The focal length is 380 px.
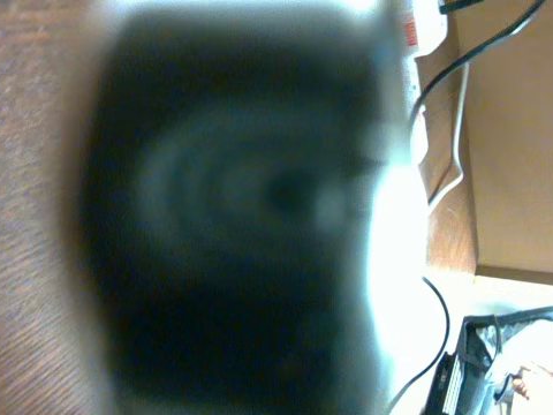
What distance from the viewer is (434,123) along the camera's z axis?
19.33 inches

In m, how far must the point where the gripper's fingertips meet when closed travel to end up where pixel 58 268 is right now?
0.088

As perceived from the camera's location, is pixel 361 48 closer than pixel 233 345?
No

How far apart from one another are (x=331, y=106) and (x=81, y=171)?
0.184m

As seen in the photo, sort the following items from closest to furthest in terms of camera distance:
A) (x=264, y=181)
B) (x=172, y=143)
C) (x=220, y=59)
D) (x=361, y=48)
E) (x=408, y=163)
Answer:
(x=172, y=143) → (x=220, y=59) → (x=264, y=181) → (x=361, y=48) → (x=408, y=163)

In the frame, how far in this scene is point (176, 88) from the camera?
168 millimetres

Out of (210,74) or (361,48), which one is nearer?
(210,74)

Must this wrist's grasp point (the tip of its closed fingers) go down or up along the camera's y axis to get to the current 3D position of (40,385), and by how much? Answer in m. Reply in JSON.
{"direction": "down", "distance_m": 0.024}

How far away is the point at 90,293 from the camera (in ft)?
0.456

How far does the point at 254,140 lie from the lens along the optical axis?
0.687ft

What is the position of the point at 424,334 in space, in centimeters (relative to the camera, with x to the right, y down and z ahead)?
(18.6, 16.0, 45.6)

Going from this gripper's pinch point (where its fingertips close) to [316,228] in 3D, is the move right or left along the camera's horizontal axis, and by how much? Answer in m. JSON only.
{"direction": "right", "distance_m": 0.022}

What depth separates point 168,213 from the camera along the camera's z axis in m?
0.166

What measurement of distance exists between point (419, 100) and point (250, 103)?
28.0 centimetres

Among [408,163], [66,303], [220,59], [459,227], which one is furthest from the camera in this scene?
[459,227]

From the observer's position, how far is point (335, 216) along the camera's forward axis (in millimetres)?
281

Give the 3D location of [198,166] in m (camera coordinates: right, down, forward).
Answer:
(-0.036, -0.019, 0.179)

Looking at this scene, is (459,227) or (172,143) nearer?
(172,143)

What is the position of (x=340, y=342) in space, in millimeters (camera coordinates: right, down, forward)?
(49, 104, 284)

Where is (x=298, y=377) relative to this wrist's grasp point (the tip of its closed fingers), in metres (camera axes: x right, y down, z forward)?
(0.009, 0.076, 0.147)

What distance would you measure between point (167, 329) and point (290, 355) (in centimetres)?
9.9

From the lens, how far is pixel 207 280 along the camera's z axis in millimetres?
183

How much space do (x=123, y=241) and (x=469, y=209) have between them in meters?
0.668

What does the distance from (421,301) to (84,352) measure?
0.396 metres

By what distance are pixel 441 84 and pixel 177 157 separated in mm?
480

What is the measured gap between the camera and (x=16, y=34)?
0.122m

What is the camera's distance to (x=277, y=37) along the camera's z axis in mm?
223
